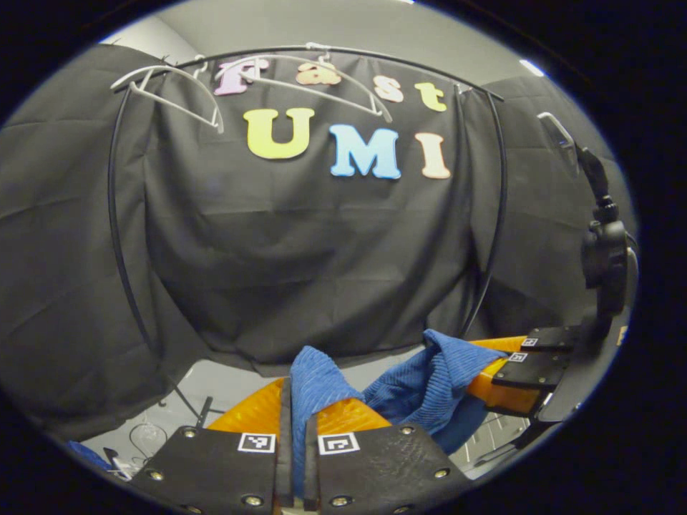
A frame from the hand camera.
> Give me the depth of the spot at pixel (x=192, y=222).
Somewhere near 0.828m.
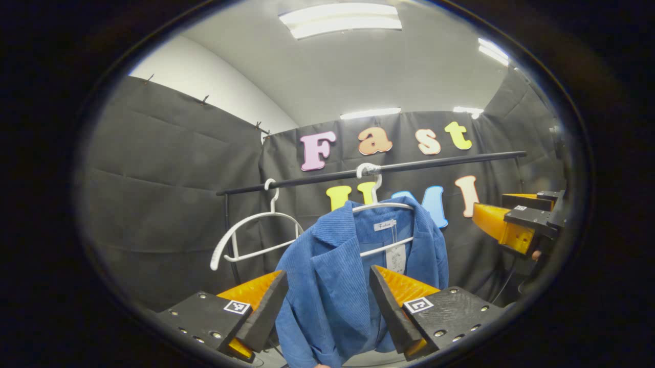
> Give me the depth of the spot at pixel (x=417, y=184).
Somewhere near 0.900m.
